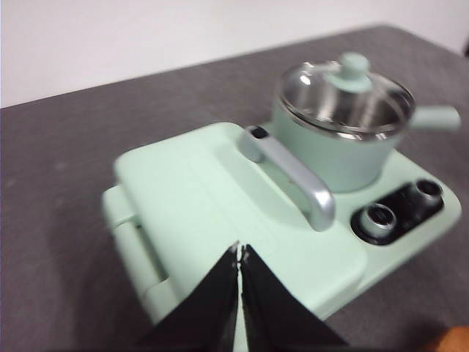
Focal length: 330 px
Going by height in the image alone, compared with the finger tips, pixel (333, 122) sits higher.
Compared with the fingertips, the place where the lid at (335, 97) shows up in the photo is higher.
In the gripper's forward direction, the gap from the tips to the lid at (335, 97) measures 28.9 cm.
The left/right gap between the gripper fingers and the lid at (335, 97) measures 11.0 cm to the right.
